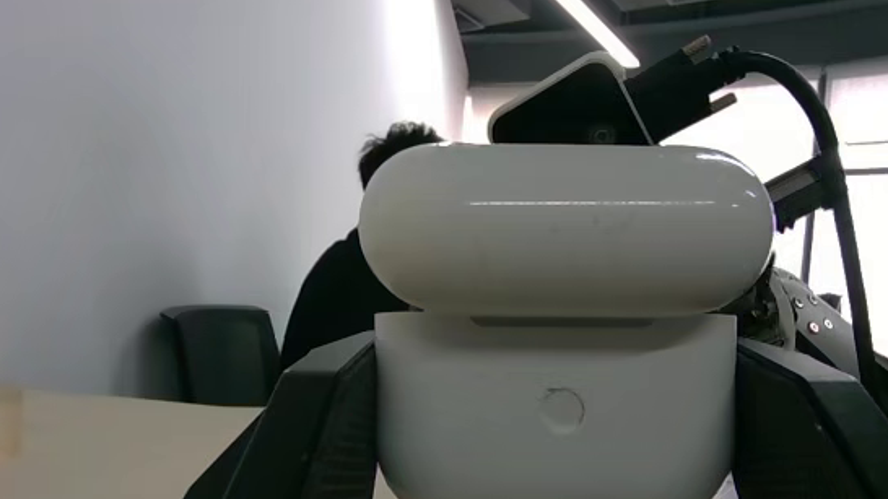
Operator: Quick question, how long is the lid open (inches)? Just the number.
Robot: 2.0
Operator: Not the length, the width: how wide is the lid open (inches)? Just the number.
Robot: 0.8
